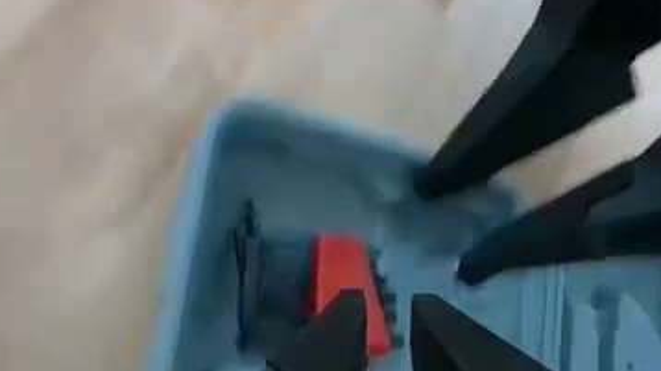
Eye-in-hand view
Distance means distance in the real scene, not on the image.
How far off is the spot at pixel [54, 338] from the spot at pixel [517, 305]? About 16.0 centimeters, straight-line.
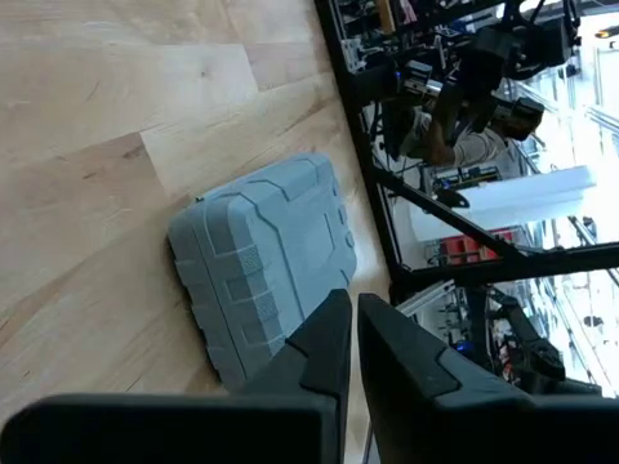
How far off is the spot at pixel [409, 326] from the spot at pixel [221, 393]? About 19.8 centimeters, straight-line.
